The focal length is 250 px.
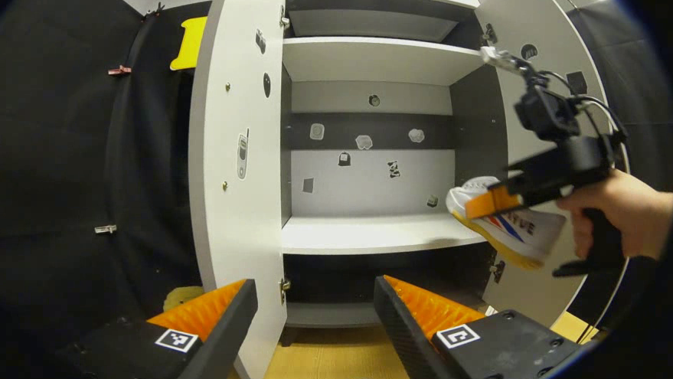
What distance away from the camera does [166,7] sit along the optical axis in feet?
2.219

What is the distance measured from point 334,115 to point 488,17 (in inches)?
21.20

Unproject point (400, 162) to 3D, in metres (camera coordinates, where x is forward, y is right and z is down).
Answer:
(0.704, 0.189, -0.086)

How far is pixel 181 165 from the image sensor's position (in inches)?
30.57

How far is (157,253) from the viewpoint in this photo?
0.752 meters

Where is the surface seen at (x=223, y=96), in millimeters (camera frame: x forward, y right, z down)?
(189, -101, -94)

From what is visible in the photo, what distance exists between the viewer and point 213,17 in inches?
5.87

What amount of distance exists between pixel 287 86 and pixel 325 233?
42.4 cm

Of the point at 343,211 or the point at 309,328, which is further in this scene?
the point at 343,211

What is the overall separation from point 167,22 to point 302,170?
107.4 centimetres

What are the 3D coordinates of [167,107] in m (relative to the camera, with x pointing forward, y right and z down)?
(0.735, -0.654, -0.349)

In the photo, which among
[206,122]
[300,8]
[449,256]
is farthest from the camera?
[449,256]

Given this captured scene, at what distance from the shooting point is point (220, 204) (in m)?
0.193

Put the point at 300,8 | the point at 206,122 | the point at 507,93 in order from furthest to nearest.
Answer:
the point at 300,8 → the point at 507,93 → the point at 206,122

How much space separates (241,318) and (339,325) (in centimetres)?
38.8

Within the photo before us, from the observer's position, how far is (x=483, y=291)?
1.503 feet

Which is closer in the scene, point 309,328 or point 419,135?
point 309,328

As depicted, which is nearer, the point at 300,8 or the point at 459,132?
the point at 300,8

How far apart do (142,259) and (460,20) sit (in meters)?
1.450

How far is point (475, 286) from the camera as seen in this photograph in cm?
50.2

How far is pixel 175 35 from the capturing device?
0.702 metres

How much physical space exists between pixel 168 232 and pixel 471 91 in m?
1.150

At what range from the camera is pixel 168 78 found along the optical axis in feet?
2.363
